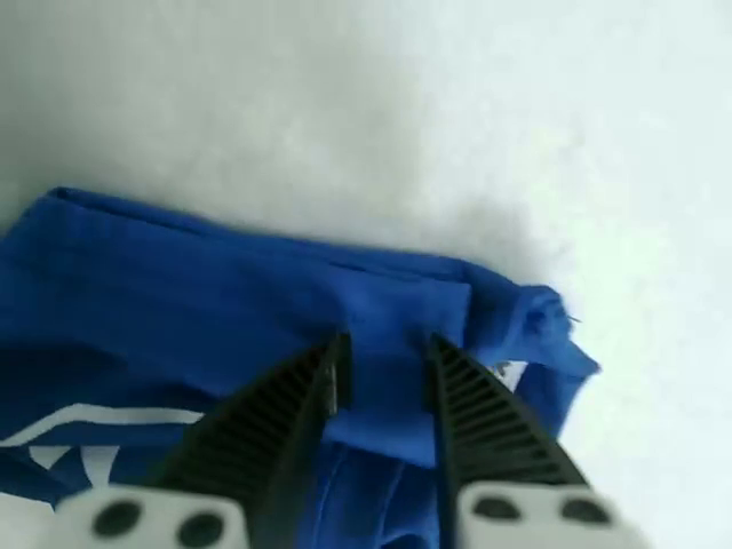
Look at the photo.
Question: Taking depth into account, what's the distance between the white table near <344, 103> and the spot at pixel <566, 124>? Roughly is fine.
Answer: roughly 0.05 m

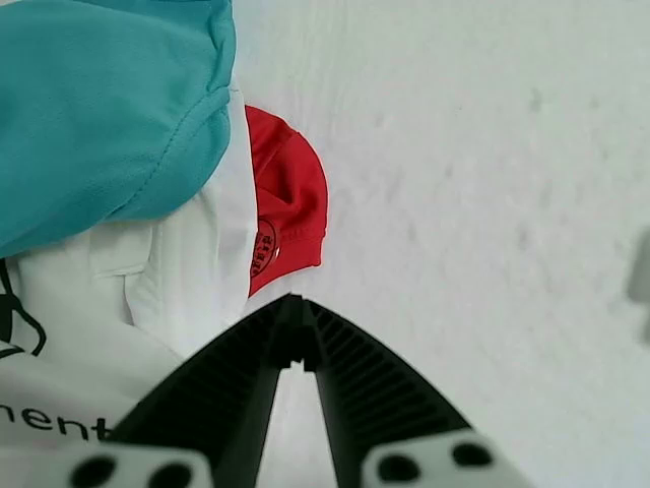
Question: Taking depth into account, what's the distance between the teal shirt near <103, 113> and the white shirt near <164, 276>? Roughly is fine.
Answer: roughly 0.07 m

